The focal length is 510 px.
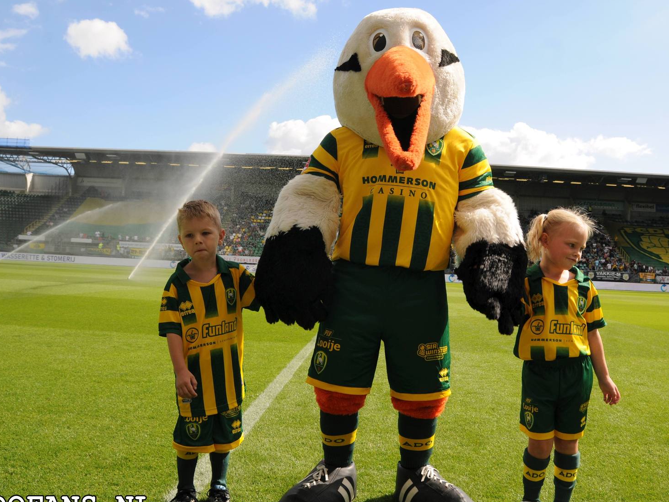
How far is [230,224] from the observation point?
3032 centimetres

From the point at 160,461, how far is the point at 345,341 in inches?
48.5

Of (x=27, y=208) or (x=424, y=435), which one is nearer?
(x=424, y=435)

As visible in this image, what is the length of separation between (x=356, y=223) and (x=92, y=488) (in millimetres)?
1662

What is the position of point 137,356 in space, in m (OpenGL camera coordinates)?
(-1.91, -1.02, -5.09)

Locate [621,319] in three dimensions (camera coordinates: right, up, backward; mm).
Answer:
(5825, -1386, -9963)

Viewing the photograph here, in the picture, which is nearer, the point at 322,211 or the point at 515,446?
the point at 322,211

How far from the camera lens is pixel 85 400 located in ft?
11.9

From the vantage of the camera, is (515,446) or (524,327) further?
(515,446)

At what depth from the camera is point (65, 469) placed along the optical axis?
252 cm

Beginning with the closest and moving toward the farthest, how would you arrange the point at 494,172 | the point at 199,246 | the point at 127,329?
the point at 199,246 < the point at 127,329 < the point at 494,172

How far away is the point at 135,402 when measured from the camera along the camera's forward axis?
3606mm

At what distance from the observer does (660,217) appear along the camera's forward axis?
31.6 metres

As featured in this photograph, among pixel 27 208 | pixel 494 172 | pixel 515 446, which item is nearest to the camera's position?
pixel 515 446

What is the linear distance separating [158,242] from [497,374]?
2761 cm

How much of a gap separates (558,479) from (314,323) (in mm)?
1251

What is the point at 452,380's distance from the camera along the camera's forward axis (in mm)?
4654

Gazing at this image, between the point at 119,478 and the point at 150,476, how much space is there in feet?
0.45

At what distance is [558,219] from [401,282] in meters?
0.76

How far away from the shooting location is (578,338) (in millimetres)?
2154

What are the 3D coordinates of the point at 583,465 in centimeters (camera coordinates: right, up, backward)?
(137, -118, -274)

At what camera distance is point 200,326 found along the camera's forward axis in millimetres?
2231

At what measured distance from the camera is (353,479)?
2.31 meters
